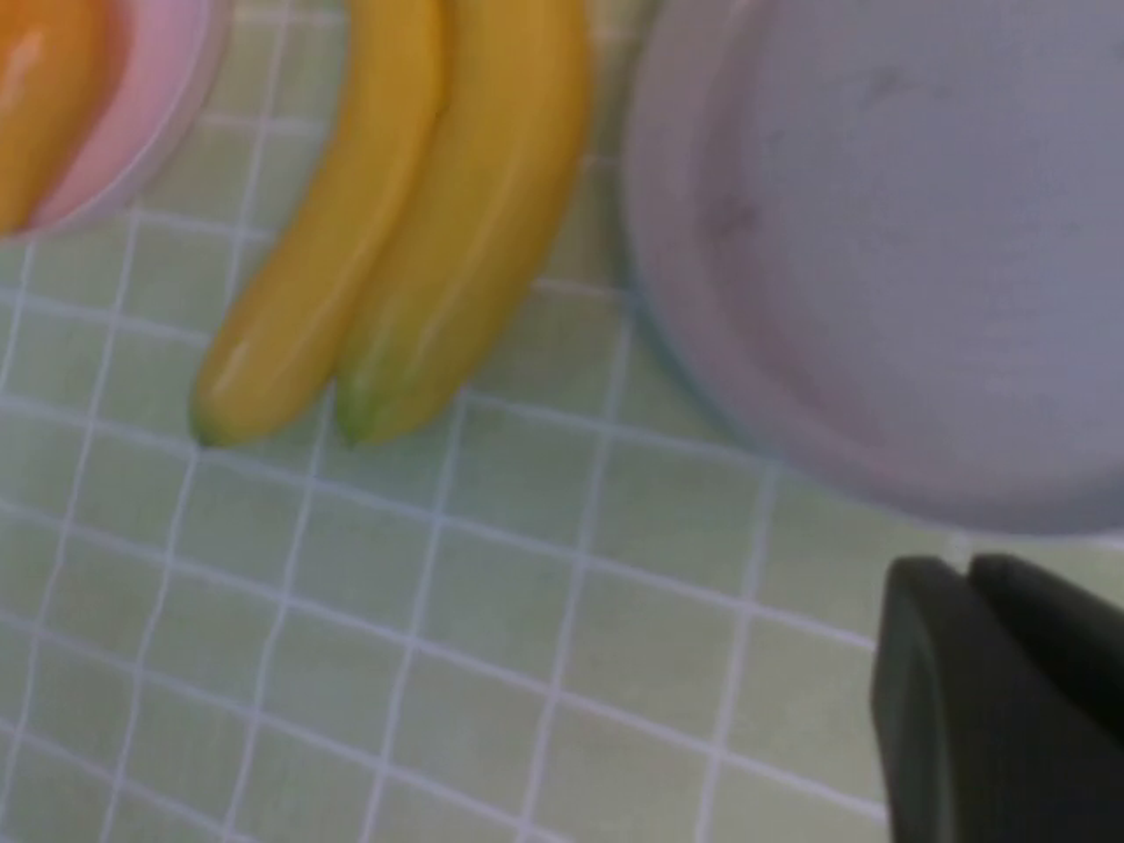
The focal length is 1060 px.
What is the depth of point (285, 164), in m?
0.353
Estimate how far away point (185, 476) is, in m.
0.362
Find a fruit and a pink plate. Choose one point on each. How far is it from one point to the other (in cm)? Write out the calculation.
Fruit: pixel (469, 244), depth ≈ 28.4 cm
Pink plate: pixel (178, 36), depth ≈ 36.8 cm
Offset across the image ≈ 13.7 cm
Depth offset = 36.8 − 28.4 = 8.4 cm
Straight-line distance = √(offset across the image² + depth offset²) = √(13.7² + 8.4²) = 16.1 cm
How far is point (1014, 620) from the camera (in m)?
0.101
